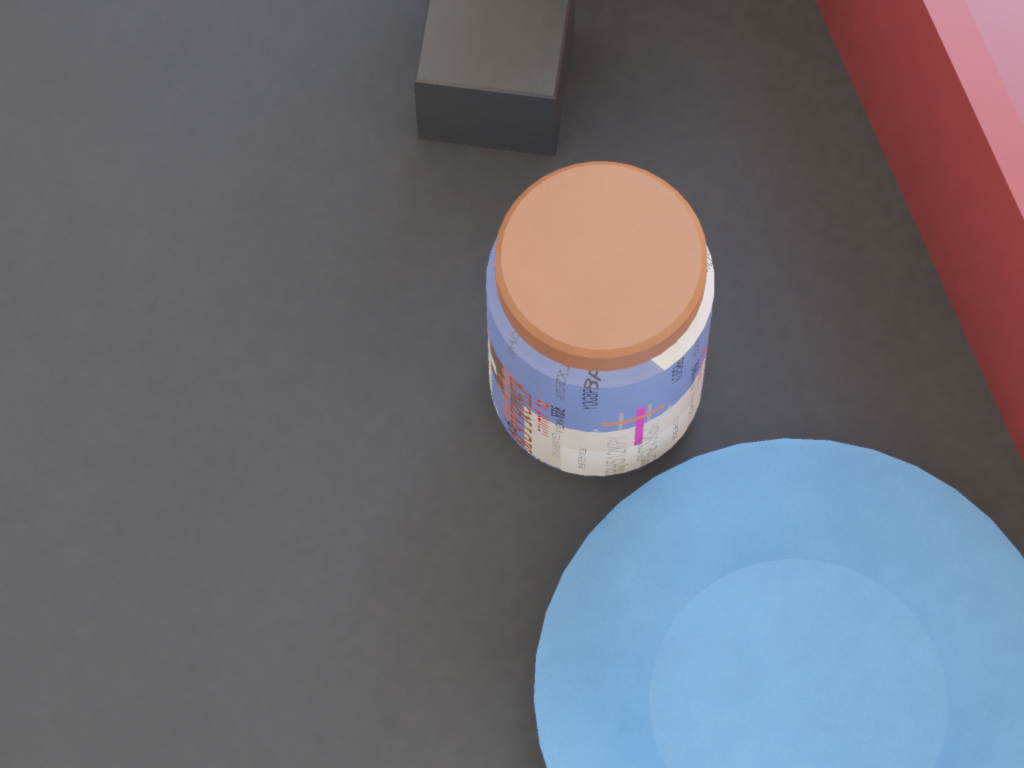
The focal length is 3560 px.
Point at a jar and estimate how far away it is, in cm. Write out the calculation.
Location: (598, 318)
Edge pixels: (487, 318), (710, 318)
Size in the image = 710 − 487 = 223 px
Physical size ≈ 6.8 cm
Depth = focal length × physical size ÷ size in the image = 3560 × 6.8 ÷ 223 = 108.6 cm
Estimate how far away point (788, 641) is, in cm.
114.4
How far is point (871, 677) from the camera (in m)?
1.139
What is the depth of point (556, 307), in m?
1.074
